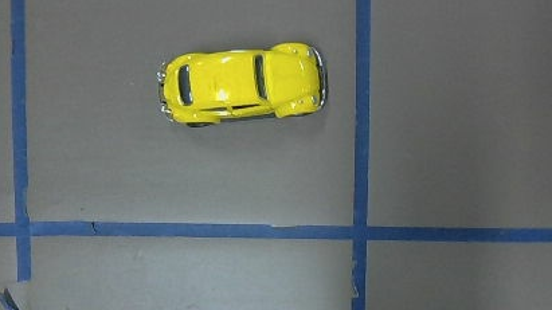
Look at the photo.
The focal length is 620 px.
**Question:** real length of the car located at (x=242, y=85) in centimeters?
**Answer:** 11.1cm

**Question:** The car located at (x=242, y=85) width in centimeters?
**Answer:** 4.3cm

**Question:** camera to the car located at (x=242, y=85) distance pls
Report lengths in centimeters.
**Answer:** 40.6cm

